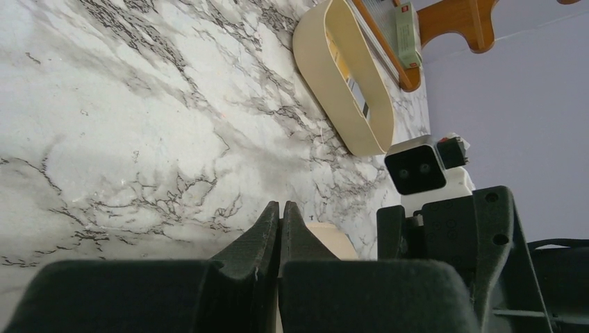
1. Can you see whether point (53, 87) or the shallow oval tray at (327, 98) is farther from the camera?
The shallow oval tray at (327, 98).
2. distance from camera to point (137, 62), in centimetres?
17.3 centimetres.
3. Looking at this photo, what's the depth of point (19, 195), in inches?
4.9 inches.
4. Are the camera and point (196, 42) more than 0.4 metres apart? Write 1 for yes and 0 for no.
0
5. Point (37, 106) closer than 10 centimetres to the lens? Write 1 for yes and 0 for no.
0
